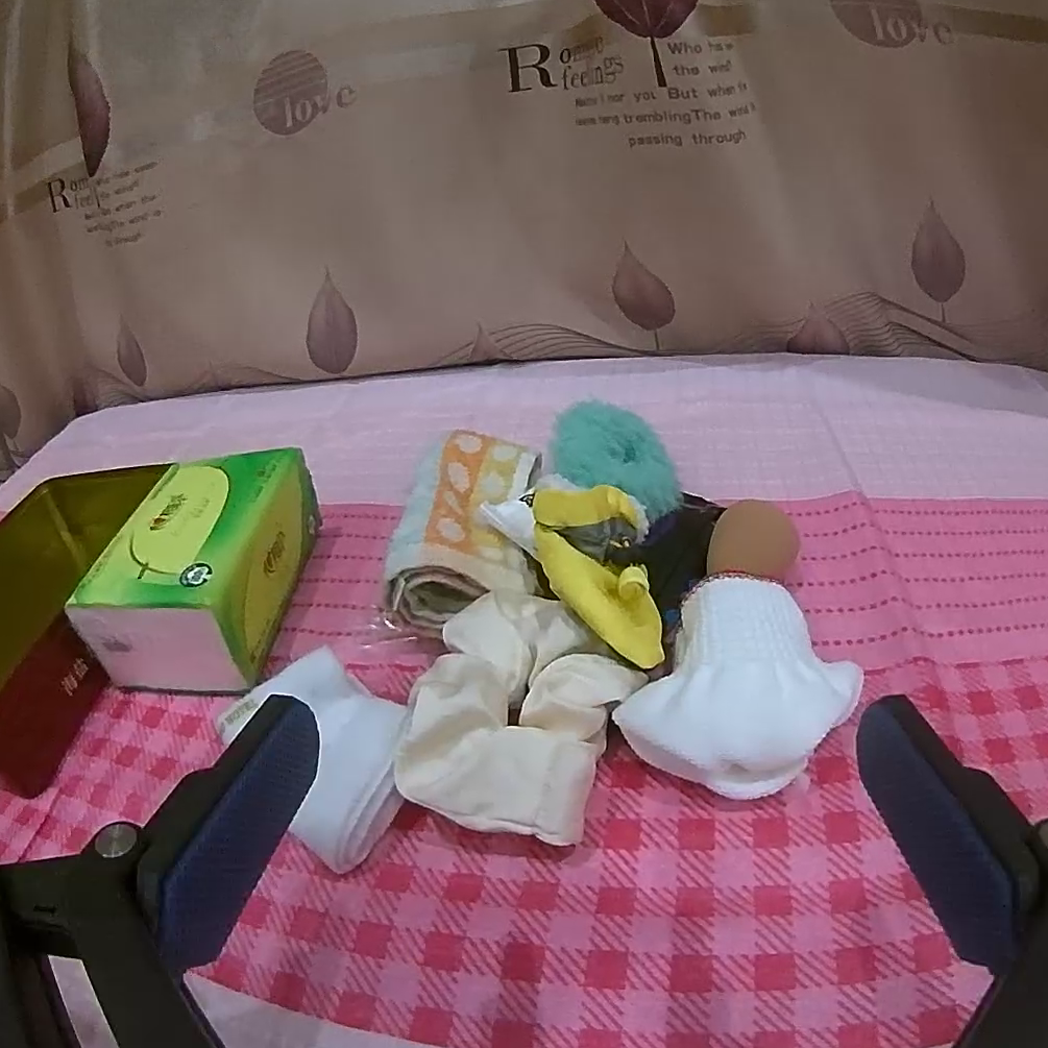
For the shortest reach from an image edge to the brown egg-like ball, should the arm enter from the right or left edge? -> right
To spot the brown egg-like ball near the end of an edge-to-edge sweep of the photo, should the sweep begin at the right or left edge? -> left
